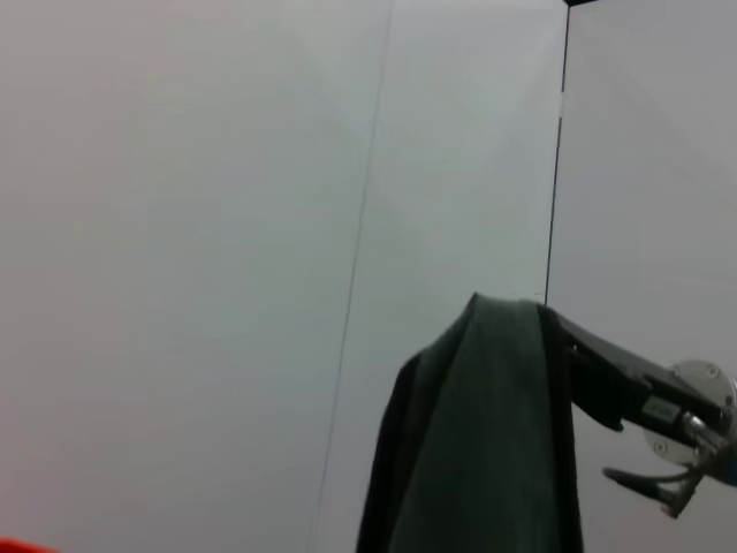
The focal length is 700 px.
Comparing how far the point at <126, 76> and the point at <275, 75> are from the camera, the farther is the point at <275, 75>.
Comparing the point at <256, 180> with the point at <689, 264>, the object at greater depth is the point at <689, 264>.
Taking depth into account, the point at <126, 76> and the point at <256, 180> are 0.136 metres apart.
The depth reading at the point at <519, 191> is 0.959 metres.
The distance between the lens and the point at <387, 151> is 0.747 metres.
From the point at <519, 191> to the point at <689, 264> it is 0.231 metres.
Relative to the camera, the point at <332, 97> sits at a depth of 0.687 metres.
